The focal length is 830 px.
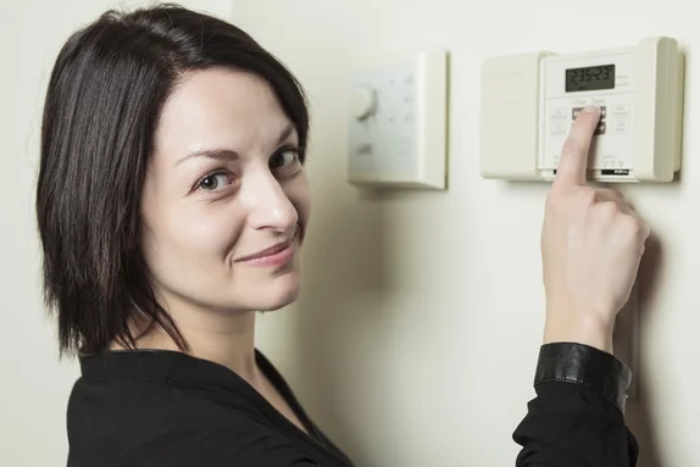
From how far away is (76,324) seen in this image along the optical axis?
96 cm

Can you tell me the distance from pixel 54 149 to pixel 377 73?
0.38m

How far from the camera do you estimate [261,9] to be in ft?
4.07

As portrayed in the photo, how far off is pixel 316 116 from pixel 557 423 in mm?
610

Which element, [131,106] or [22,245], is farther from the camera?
[22,245]

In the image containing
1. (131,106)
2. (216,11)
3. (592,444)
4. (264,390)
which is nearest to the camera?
(592,444)

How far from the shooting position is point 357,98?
1.02 m

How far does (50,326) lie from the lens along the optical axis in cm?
140

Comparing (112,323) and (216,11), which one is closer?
(112,323)

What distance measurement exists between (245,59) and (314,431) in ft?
1.50

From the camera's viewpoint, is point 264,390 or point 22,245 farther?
point 22,245

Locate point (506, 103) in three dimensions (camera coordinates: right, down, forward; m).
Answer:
(0.16, -0.13, 0.84)

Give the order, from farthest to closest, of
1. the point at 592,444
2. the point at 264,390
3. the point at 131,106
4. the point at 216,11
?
the point at 216,11 > the point at 264,390 > the point at 131,106 > the point at 592,444

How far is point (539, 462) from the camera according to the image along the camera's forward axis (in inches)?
27.0

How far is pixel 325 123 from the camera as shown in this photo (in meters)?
1.15

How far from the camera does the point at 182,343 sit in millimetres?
921

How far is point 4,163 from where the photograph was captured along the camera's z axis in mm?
1397

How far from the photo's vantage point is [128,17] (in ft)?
3.02

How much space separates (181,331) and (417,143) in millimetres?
345

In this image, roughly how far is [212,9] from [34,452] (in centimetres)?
81

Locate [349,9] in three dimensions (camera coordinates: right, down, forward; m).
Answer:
(0.00, -0.29, 1.08)

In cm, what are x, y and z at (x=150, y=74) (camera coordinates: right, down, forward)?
(-20, -16, 85)

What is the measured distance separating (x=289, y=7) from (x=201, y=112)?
1.37ft
